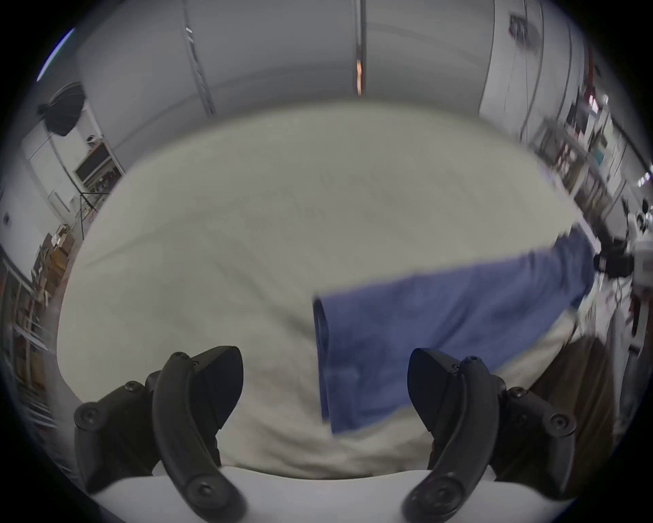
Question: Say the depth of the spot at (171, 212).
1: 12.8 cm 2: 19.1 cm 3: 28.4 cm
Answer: 3: 28.4 cm

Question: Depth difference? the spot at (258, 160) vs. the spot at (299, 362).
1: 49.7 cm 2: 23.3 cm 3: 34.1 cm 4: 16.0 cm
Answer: 4: 16.0 cm

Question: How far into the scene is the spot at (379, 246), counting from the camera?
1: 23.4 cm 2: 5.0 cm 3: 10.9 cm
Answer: 1: 23.4 cm

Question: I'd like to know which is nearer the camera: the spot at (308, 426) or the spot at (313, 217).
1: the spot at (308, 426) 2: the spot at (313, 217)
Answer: 1: the spot at (308, 426)

